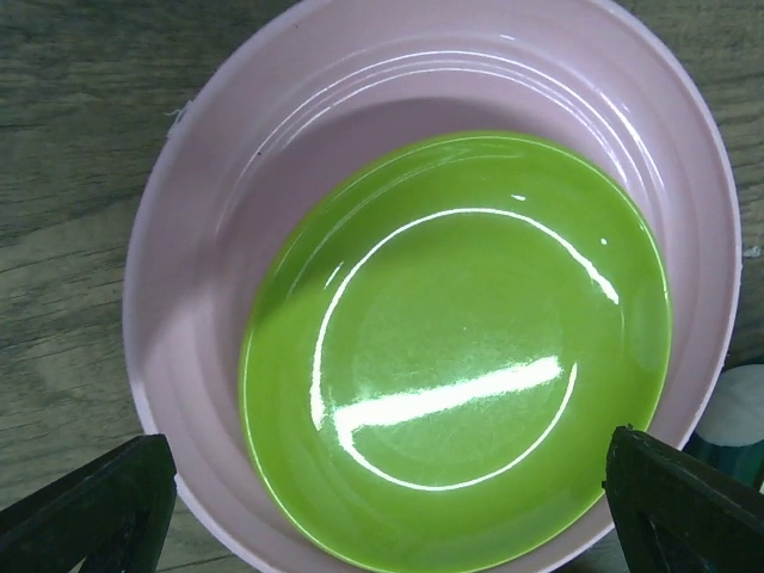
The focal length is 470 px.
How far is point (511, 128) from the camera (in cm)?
15.3
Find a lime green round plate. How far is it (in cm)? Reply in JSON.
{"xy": [460, 325], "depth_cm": 16.6}
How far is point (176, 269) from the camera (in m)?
0.12
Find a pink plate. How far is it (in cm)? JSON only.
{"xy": [234, 176], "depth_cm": 12.9}
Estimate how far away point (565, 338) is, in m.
0.17
